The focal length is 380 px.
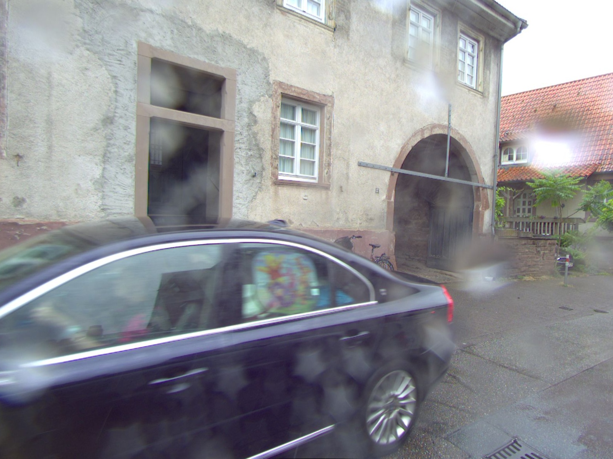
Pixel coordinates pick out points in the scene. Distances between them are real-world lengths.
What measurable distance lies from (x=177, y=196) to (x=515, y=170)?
18.0m

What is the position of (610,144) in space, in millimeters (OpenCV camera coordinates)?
(14362, -3892, 17494)

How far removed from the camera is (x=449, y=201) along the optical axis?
11.4 meters

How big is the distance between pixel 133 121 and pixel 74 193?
1.22 m

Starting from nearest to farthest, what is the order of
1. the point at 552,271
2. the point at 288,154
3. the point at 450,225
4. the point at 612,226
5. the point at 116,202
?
the point at 116,202, the point at 288,154, the point at 450,225, the point at 552,271, the point at 612,226

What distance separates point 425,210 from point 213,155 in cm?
752

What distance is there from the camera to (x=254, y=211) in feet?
21.2

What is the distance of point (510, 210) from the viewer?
20.2 metres

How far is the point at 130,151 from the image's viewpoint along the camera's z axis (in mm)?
5313

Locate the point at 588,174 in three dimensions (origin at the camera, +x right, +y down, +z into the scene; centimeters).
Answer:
(1309, -246, 1719)

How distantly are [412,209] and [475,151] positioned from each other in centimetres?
291

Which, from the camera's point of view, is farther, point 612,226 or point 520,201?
point 520,201

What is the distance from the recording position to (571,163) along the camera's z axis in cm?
1784

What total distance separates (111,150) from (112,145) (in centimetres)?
5

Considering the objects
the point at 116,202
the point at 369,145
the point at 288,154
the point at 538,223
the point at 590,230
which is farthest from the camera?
the point at 538,223

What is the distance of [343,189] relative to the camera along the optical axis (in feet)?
25.2

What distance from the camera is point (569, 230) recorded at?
1658 cm

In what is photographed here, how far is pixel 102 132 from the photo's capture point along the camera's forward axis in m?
5.12

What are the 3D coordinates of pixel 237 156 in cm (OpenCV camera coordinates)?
(-114, -117, 627)

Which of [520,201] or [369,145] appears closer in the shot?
[369,145]

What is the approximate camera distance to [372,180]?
812 cm

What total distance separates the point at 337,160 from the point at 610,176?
16028mm

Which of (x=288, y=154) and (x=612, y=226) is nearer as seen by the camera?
(x=288, y=154)
